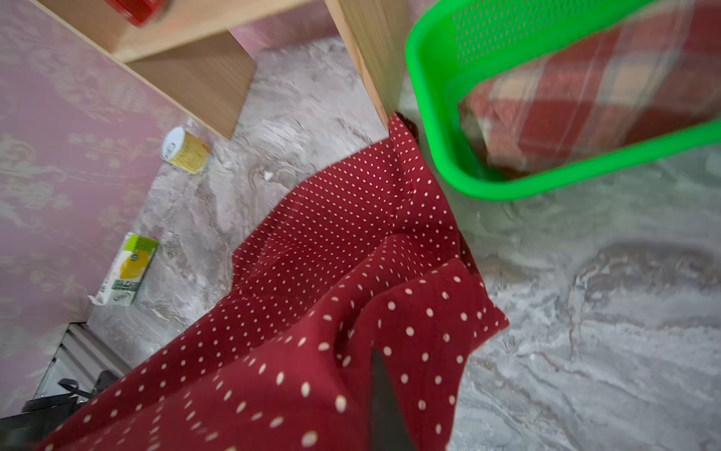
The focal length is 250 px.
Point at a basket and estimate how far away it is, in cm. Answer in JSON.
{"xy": [471, 40], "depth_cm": 34.9}
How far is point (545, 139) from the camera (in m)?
0.257
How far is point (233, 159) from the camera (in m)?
0.547
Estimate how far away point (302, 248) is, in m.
0.372
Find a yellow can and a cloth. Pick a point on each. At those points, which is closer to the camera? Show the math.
Yellow can: at (186, 151), depth ≈ 53.7 cm
Cloth: at (632, 85), depth ≈ 22.8 cm
Comparison: 22.8 < 53.7
Closer to the camera: cloth
